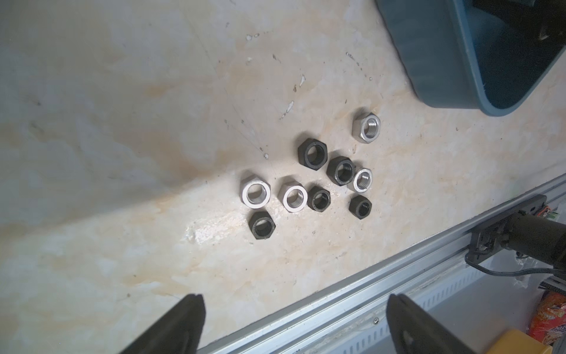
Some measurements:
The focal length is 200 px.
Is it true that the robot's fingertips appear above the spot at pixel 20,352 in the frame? Yes.
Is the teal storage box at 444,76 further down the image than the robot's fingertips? No.
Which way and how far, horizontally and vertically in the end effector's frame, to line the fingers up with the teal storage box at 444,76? 12 centimeters right and 9 centimeters up.
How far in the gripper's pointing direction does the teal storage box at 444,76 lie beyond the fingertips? Roughly 12 centimeters.
